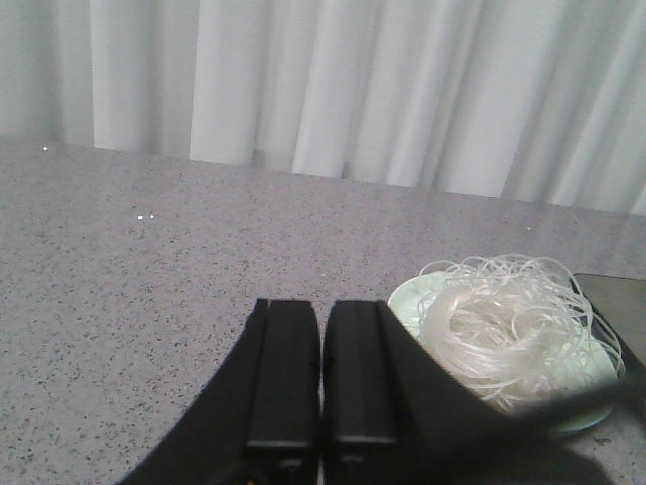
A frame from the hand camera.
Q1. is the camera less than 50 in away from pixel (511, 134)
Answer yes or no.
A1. yes

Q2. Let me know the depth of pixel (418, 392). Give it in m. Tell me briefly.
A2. Pixel (418, 392) has a depth from the camera of 0.077 m.

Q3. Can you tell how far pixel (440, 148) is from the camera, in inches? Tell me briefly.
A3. The depth of pixel (440, 148) is 29.7 in.

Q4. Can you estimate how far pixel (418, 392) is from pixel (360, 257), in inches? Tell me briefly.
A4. A straight line from pixel (360, 257) to pixel (418, 392) would be 18.0 in long.

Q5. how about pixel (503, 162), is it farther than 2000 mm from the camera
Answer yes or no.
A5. no

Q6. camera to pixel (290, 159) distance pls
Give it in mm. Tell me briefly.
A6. The distance between the lens and pixel (290, 159) is 731 mm.

